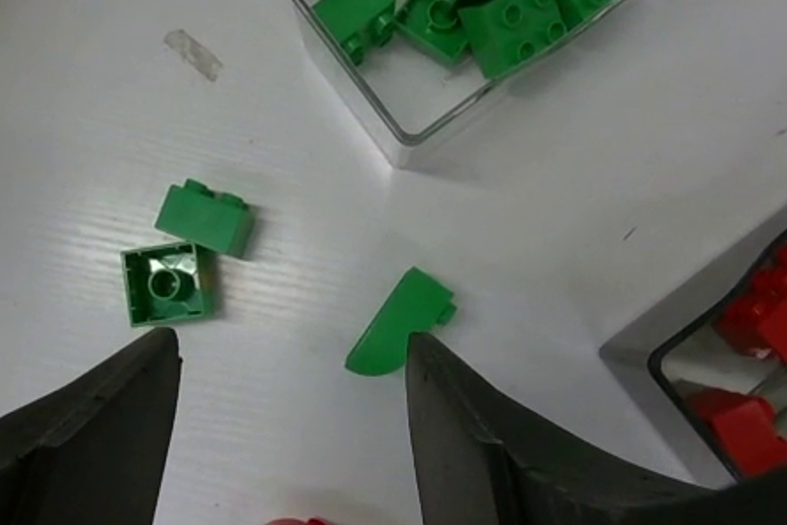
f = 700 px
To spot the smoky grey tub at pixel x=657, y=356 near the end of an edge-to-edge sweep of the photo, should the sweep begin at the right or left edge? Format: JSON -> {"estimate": "left"}
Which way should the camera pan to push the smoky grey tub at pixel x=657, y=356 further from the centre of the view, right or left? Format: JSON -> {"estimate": "left"}
